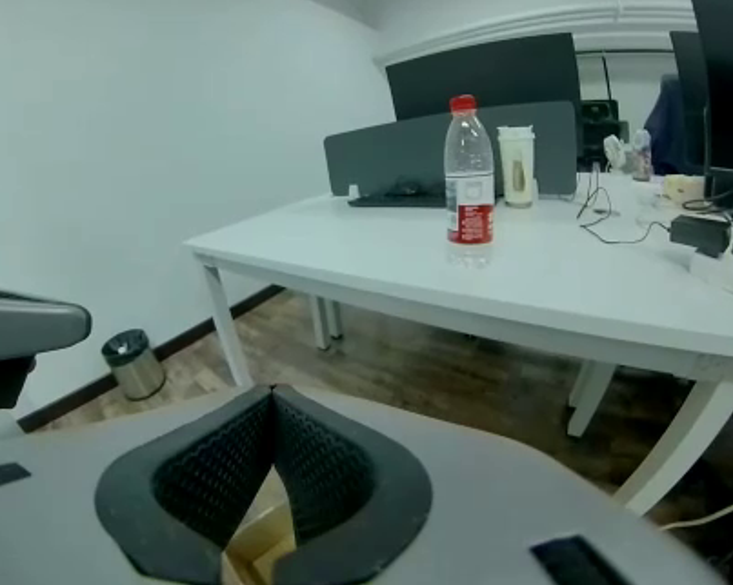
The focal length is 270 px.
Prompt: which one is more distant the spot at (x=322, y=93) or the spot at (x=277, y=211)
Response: the spot at (x=322, y=93)

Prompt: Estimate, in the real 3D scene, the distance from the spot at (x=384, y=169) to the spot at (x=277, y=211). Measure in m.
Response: about 0.440 metres

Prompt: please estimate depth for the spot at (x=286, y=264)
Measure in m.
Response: about 0.499 metres

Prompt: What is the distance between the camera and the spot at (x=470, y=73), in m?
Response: about 0.731 metres

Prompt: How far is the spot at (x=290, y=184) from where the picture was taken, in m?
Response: about 1.903 metres

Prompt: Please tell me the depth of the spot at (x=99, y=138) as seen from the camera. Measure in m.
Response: about 0.768 metres

